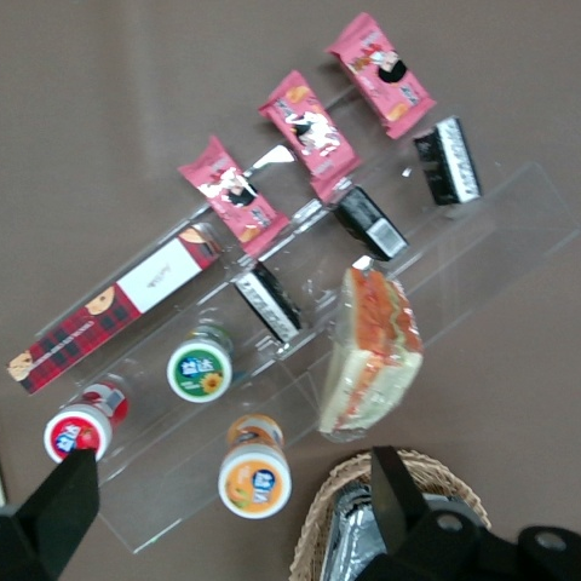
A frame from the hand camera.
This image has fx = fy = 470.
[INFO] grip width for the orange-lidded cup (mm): 52
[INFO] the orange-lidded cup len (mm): 91
